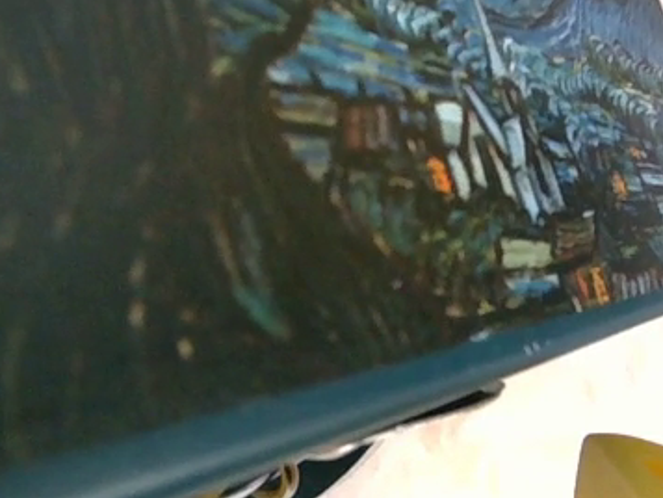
Input: depth of the spot at pixel <318, 487>
A rough figure will do. Reply in plain English.
Output: It's about 131mm away.
Input: the depth at the spot at pixel <519, 402>? A rough figure will do. Reply in plain English.
Output: That's 189mm.
Input: Tell me the distance from the camera to the spot at pixel <604, 419>. A rough figure will do. Reply in plain English.
Output: Somewhere near 220mm.
Input: The spot at pixel <578, 372> — depth? A rough figure will do. Reply in plain English.
Output: Depth: 217mm.
Input: How far would I have to move to get from the spot at pixel <318, 487> to the spot at pixel <578, 372> in a straight line? A rough figure will do. Reply in plain English.
Output: approx 115mm
Input: Tell me the distance between the spot at pixel <519, 402> and the spot at pixel <604, 419>. A rough figure will do. Reply in plain English.
Output: That's roughly 47mm.
